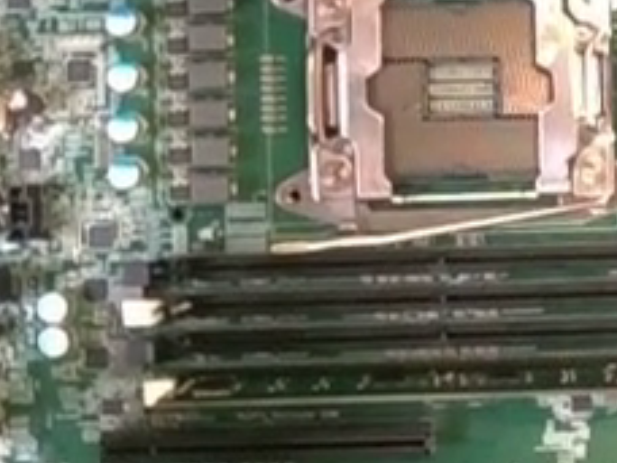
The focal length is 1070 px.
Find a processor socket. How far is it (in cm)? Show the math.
Pixel: (458, 69)
Opposite edges: (308, 96), (610, 76)
Span in the image = √((610 − 308)² + (96 − 76)²) = 303 px
True span ≈ 8.3 cm
Distance from the camera = focal length × true span ÷ span in the image = 1070 × 8.3 ÷ 303 = 29.3 cm
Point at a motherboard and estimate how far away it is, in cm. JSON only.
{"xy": [393, 144], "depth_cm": 29.4}
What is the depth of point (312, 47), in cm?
29.3
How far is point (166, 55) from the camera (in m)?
0.296
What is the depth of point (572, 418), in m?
0.296
